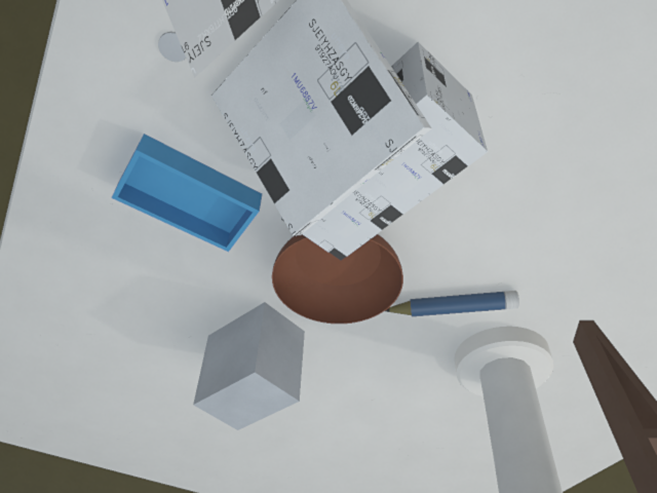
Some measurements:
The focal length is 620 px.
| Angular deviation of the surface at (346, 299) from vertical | 39 deg |
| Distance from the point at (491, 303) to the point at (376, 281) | 4 inches |
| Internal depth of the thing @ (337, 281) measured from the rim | 1 inch |
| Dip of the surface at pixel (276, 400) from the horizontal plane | 0 deg |
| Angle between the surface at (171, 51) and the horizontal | 0 deg |
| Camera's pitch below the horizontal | 47 deg |
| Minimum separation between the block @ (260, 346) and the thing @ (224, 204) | 3 inches |
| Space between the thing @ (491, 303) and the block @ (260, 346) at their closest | 3 inches |
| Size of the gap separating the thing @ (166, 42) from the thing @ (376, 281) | 6 inches |
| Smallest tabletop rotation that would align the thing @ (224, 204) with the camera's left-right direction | 33 deg |
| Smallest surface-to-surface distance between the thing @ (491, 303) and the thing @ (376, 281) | 1 inch |
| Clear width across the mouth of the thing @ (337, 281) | 4 inches |
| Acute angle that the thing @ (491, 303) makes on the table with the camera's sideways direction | 9 deg |
